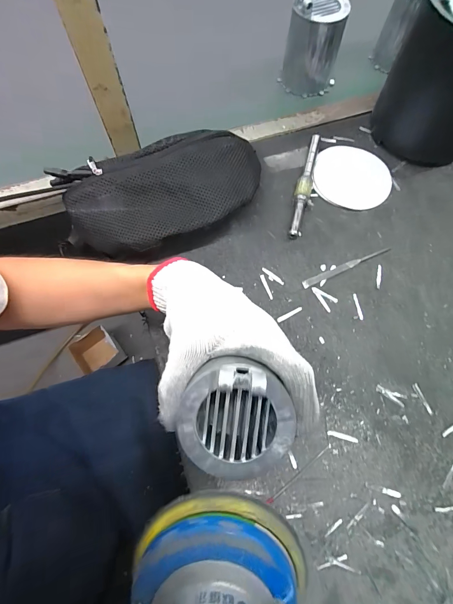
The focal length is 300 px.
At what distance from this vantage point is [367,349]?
15.08 inches

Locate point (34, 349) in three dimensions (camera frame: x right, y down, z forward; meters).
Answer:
(-0.707, 0.175, 1.123)

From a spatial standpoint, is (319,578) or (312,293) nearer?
(319,578)

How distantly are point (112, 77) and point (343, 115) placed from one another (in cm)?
38.2

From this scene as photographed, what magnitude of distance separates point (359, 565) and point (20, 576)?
34.4 centimetres

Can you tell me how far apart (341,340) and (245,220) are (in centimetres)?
21.4

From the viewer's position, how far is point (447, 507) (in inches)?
12.78

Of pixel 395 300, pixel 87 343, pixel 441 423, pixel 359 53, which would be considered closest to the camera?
pixel 441 423

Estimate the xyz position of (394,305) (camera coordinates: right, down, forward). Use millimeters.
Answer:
(224, 5, 406)

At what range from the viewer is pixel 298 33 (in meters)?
0.487

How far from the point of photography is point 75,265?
0.315m

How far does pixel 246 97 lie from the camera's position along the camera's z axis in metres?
0.673

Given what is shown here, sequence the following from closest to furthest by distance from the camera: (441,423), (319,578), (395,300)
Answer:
(319,578), (441,423), (395,300)

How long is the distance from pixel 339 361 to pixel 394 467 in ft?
0.409

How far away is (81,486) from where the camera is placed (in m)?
0.378

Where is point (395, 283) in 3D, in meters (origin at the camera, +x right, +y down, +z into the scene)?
(0.231, -0.025, 0.416)

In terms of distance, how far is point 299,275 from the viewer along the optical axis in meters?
0.416

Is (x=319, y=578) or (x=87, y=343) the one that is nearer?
(x=319, y=578)

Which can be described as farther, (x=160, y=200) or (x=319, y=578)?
(x=160, y=200)

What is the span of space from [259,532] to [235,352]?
0.117 metres

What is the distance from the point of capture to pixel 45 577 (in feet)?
1.038

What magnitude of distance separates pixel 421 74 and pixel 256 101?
35.4 cm

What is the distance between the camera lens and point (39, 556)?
32.5 centimetres
